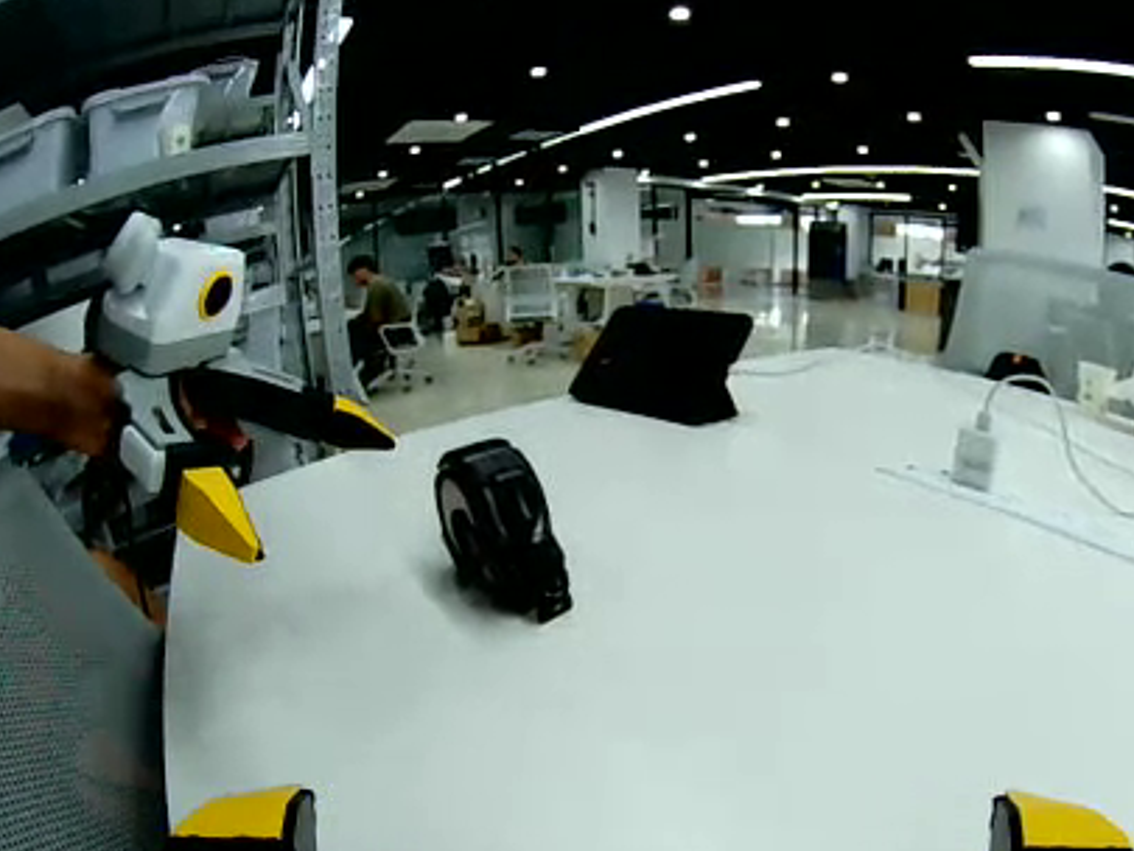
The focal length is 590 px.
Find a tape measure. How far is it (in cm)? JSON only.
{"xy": [499, 524], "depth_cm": 30.9}
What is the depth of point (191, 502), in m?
0.184
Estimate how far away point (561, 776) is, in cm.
22.0
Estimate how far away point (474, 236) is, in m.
5.166
